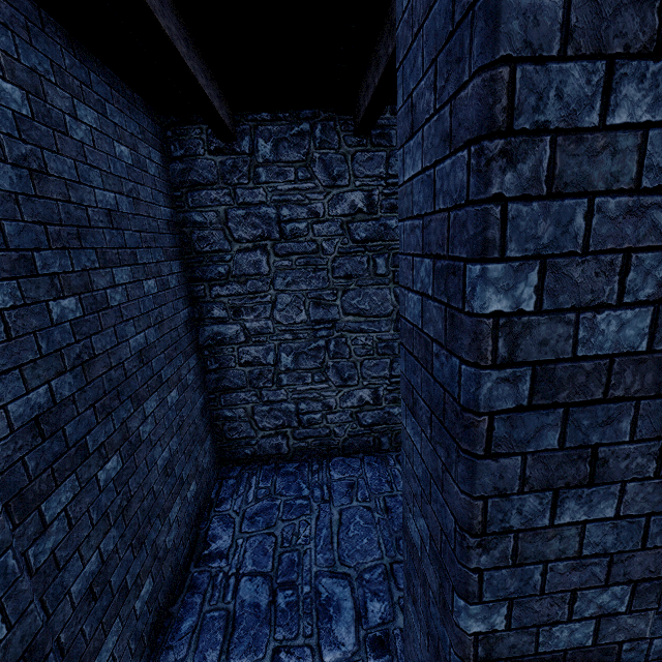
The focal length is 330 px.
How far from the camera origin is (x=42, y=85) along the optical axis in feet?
8.53

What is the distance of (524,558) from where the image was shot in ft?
4.69

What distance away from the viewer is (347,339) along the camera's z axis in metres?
5.92

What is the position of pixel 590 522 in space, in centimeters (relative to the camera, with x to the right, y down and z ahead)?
(110, 82, 141)

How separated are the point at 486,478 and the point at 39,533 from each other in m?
2.85

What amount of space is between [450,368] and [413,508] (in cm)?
126

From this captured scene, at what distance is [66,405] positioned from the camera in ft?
8.43

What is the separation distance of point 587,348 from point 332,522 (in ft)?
15.6

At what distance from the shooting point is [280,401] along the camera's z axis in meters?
6.12

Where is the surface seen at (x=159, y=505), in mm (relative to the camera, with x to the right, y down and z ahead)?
(-2009, 2046, 3885)

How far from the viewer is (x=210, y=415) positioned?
5977mm

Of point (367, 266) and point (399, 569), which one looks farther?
point (367, 266)

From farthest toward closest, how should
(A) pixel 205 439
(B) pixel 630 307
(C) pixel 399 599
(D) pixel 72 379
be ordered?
(A) pixel 205 439
(C) pixel 399 599
(D) pixel 72 379
(B) pixel 630 307

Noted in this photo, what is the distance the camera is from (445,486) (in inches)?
61.1

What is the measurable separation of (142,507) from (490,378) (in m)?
3.86

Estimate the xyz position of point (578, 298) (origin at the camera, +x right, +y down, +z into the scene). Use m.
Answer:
(0.86, -0.11, 1.15)

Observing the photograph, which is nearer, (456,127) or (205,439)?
(456,127)

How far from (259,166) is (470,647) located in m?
5.66

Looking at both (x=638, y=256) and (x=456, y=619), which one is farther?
(x=456, y=619)

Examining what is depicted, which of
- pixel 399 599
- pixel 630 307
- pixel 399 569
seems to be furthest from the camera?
pixel 399 569

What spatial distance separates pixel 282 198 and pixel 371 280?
1.97 meters

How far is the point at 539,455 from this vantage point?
130 centimetres

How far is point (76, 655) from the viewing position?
2459 millimetres
